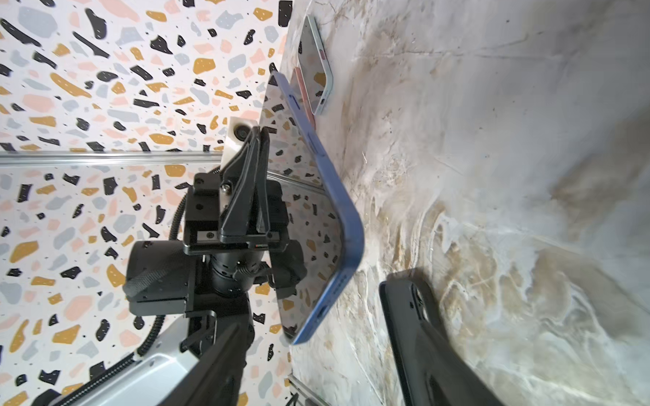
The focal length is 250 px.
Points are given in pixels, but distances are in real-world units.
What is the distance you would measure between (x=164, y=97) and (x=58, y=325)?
0.625 metres

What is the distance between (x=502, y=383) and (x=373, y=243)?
0.155 m

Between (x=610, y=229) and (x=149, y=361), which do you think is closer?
(x=610, y=229)

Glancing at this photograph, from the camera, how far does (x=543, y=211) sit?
13.3cm

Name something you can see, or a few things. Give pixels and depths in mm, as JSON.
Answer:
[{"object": "black phone case", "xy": [405, 311], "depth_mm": 244}]

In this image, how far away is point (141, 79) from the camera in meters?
0.619

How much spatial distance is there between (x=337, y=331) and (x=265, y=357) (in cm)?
50.2

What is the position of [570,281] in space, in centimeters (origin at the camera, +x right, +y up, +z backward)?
(12.7, -3.8, -12.5)

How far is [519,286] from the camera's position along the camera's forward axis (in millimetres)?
147

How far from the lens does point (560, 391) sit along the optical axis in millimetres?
133

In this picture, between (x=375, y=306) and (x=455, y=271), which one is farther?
(x=375, y=306)

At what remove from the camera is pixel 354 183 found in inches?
12.56

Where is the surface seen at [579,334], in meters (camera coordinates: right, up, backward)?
(0.129, -0.062, -0.123)

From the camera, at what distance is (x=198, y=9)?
51.1cm

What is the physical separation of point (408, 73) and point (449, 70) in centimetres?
4.5

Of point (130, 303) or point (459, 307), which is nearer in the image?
point (459, 307)

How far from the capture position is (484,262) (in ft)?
0.546

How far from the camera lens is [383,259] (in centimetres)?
27.5
